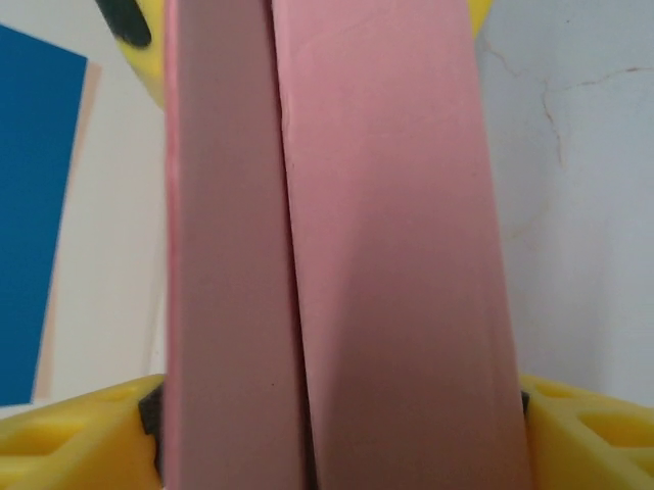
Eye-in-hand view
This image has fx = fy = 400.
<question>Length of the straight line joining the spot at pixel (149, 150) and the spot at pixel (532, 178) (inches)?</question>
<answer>Roughly 19.3 inches</answer>
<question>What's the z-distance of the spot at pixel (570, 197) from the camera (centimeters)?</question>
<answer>Roughly 17.9 centimeters</answer>
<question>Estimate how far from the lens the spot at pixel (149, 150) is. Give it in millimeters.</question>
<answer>Roughly 535 millimeters</answer>
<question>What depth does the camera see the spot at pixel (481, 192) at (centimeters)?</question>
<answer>Roughly 6.8 centimeters</answer>
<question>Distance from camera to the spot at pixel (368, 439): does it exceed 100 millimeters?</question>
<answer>No</answer>
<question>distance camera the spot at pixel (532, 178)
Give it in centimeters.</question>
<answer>Roughly 19.3 centimeters</answer>
